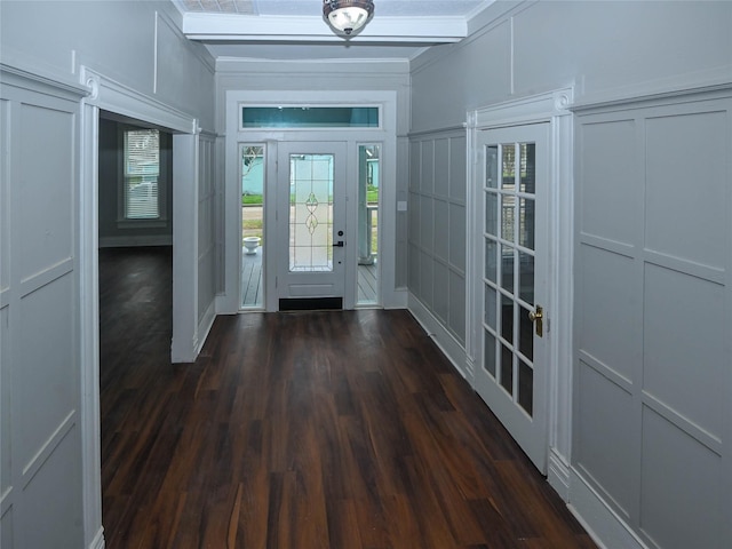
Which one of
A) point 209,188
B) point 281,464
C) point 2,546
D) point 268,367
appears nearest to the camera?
point 2,546

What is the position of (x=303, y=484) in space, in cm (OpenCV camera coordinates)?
(-34, 114, 338)

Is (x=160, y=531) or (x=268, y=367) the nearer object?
(x=160, y=531)

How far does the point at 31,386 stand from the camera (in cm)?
200

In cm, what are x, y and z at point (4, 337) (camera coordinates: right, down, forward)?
(-104, 18, 179)

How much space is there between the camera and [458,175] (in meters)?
5.30

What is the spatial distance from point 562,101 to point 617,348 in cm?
128

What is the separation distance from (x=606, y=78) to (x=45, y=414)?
2.59 metres

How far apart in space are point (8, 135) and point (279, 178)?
5.64m

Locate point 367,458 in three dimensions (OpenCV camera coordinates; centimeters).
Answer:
(1, 109, 371)

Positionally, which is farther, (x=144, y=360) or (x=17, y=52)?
(x=144, y=360)

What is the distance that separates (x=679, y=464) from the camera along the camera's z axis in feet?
7.41

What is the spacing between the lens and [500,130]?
4133 mm

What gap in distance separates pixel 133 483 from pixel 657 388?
2653mm

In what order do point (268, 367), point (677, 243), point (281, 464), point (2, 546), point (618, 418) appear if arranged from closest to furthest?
point (2, 546), point (677, 243), point (618, 418), point (281, 464), point (268, 367)

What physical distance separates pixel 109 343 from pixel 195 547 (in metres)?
3.81

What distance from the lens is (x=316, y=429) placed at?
413 centimetres

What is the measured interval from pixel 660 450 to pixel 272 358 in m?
3.86

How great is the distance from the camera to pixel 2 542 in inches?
70.9

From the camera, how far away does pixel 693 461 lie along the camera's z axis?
2176 mm

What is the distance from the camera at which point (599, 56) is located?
2.77 m

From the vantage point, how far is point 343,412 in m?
4.42

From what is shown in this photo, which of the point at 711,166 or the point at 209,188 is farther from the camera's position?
the point at 209,188
